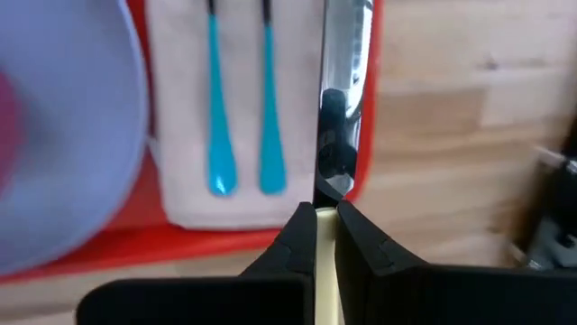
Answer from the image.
Q1. Distance between point 547,15 and point 417,119 please
Answer in centimetres.
A1. 11.7 centimetres

Q2. Between point 547,15 and point 459,237, which is at greater depth?
A2. Point 459,237

Q3. From the camera's point of view, which is nearer: point 212,50 or point 412,205?
A3. Point 212,50

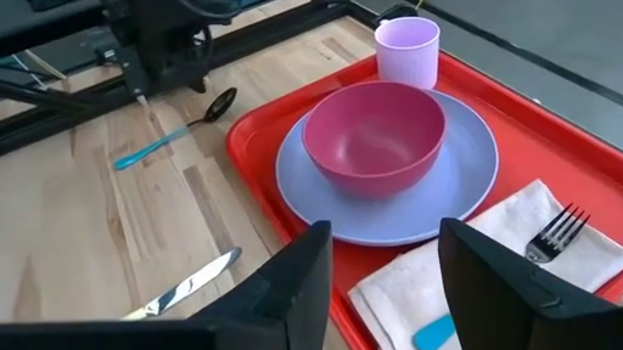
Q4. Distance between point 560,6 and point 562,301 please
Answer in centimetres.
A4. 294.7 centimetres

Q5. Between point 217,97 and point 526,226, which is at greater depth?
A5. Point 217,97

Q6. From the camera's point of view, which is nearer: point 371,83 or point 560,6?
A6. Point 371,83

